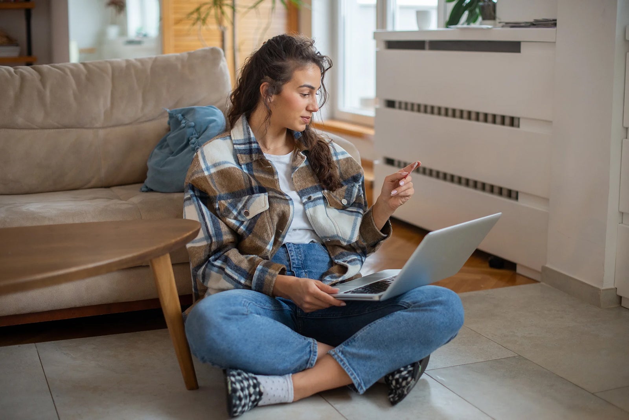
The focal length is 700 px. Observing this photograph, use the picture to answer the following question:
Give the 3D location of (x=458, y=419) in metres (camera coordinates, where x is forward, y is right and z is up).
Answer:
(1.57, 0.32, -0.47)

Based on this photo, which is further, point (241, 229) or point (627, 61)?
point (627, 61)

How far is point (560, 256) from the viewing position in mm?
2498

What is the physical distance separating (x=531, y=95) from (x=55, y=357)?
1.84 m

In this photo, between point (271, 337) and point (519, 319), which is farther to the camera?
point (519, 319)

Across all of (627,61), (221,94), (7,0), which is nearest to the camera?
(627,61)

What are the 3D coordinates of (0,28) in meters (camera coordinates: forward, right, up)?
(4.87, -2.17, 1.26)

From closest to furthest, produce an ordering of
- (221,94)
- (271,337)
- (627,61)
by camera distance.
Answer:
(271,337) → (627,61) → (221,94)

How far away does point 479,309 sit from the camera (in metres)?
2.32

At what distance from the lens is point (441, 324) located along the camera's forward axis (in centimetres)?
159

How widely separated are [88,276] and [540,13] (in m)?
1.99

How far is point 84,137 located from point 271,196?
3.30 feet

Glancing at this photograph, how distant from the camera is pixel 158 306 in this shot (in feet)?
7.20

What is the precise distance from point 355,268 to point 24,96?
1.38 meters

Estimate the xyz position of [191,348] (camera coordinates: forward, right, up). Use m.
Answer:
(1.61, -0.28, -0.32)

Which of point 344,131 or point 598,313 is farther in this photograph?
point 344,131

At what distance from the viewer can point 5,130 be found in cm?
237

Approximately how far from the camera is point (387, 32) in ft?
11.5

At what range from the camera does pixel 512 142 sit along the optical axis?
2695 mm

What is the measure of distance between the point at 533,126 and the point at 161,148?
4.46ft

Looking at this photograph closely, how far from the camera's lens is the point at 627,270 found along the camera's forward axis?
2273 mm

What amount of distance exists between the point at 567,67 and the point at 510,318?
874mm

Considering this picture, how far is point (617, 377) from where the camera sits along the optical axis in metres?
1.79
